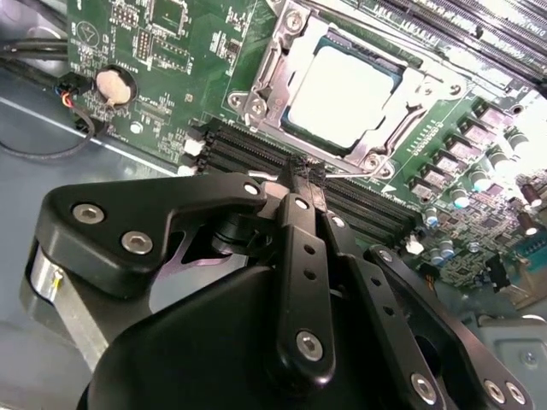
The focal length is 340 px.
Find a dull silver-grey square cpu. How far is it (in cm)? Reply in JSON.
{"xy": [346, 85], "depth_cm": 16.1}
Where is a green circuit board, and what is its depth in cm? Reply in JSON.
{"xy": [161, 51], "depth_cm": 17.5}
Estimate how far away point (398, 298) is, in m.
0.106
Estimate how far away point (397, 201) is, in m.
0.209
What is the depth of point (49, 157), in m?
0.188
